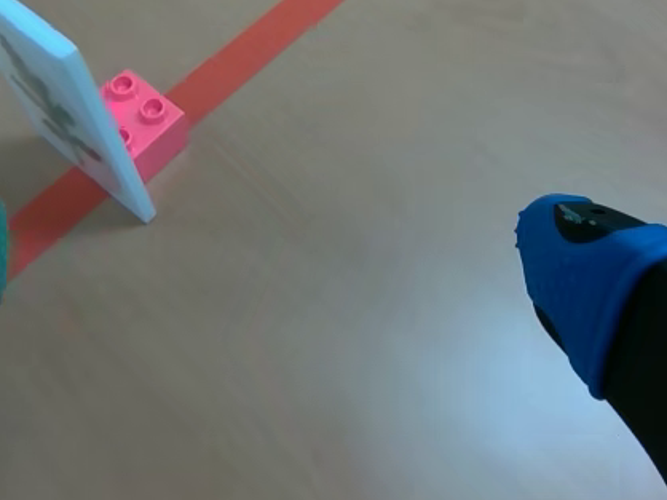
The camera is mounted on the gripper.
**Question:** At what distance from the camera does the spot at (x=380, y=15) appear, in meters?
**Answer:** 0.27 meters

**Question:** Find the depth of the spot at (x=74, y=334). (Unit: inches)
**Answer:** 8 inches

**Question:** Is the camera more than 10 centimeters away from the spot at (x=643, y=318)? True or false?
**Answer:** false

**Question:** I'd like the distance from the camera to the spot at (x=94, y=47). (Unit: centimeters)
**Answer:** 26 centimeters

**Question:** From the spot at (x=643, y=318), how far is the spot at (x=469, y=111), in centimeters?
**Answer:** 18 centimeters

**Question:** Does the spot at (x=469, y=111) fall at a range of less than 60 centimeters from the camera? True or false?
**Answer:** true

